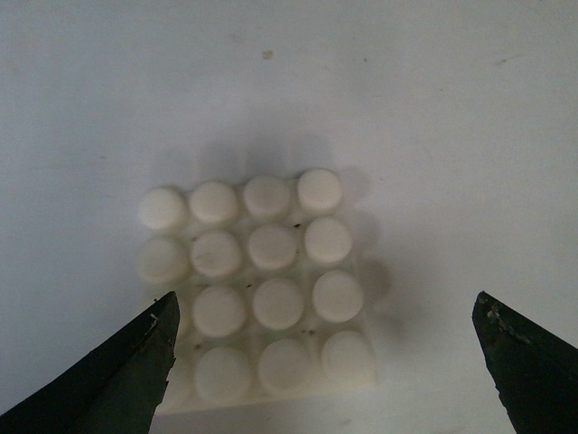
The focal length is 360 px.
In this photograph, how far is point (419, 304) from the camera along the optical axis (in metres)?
0.20

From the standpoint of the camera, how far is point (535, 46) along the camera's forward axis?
10.90 inches

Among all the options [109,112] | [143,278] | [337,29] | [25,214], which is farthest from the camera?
[337,29]

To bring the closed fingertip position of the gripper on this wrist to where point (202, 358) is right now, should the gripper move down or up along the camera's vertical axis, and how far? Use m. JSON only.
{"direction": "down", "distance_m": 0.045}

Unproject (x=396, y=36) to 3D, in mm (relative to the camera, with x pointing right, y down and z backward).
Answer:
(84, -145, -280)

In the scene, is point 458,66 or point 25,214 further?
point 458,66

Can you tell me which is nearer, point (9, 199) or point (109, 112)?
point (9, 199)

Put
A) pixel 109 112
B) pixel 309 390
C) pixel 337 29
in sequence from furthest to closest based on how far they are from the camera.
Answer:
pixel 337 29, pixel 109 112, pixel 309 390

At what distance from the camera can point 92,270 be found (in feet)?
0.69

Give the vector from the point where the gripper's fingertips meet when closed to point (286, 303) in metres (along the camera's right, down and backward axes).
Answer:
(-0.009, 0.020, -0.084)

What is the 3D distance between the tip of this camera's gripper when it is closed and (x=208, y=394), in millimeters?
101

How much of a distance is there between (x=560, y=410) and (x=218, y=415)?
0.16 m

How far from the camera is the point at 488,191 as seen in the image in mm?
226

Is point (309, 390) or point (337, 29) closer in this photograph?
point (309, 390)

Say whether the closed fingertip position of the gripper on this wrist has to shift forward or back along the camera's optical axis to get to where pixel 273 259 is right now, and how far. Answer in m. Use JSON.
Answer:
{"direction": "forward", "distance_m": 0.094}

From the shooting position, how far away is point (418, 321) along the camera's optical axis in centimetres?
19.5

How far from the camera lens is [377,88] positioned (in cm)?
25.9

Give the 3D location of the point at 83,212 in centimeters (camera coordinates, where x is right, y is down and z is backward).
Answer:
(-12.9, -0.6, -22.4)

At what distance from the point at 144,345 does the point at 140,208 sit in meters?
0.16

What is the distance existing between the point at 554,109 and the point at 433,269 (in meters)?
0.16

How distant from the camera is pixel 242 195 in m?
0.21

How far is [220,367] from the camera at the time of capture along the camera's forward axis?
173 mm

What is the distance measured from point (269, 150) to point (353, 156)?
5.6 centimetres

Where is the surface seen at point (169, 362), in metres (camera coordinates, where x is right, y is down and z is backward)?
(-0.031, 0.037, -0.093)

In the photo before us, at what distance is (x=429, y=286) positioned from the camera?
202 millimetres

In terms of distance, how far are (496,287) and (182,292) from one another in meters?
0.17

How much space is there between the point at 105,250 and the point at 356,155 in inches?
6.59
